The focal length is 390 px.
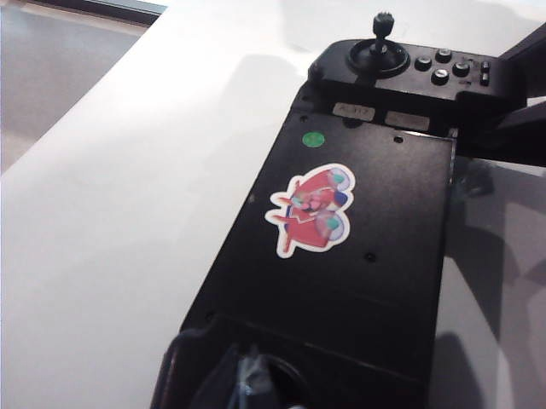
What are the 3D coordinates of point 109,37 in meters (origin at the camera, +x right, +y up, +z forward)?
(-0.665, 0.653, 1.515)

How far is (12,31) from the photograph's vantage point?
4.941 ft

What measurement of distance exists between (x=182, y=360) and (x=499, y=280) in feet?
0.476

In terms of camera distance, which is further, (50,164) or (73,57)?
(73,57)

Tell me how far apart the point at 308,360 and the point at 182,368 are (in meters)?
0.036

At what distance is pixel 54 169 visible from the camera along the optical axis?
201 mm

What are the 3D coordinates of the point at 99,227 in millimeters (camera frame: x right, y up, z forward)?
(-85, -10, 182)

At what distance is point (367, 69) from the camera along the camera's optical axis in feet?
0.636

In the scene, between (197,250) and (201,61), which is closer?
(197,250)

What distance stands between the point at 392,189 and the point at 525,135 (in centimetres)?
6.9

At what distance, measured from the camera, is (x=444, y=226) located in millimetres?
150

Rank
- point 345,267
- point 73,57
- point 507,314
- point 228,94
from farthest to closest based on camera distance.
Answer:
point 73,57 > point 228,94 > point 507,314 > point 345,267

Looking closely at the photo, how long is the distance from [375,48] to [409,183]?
0.250ft

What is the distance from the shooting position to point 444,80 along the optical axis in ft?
0.607

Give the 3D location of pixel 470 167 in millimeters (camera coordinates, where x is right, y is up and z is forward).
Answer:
(108, 22, 221)

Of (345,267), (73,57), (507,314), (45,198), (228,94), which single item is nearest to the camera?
(345,267)

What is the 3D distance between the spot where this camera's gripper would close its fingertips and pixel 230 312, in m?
0.031

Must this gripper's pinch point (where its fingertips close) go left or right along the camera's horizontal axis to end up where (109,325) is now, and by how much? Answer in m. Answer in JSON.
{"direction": "left", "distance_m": 0.059}

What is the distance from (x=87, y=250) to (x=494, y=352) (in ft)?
0.586

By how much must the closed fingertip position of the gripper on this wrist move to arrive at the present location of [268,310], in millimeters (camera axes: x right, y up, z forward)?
(5, 4, 31)

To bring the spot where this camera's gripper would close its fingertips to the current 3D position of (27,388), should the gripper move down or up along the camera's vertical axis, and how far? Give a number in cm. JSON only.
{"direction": "down", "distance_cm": 2.8}

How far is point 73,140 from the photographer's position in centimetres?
21.4

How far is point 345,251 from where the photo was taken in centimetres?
14.3

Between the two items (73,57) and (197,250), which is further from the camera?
(73,57)

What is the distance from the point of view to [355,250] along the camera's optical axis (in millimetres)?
143

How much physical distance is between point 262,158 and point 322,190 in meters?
0.063

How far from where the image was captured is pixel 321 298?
5.12 inches
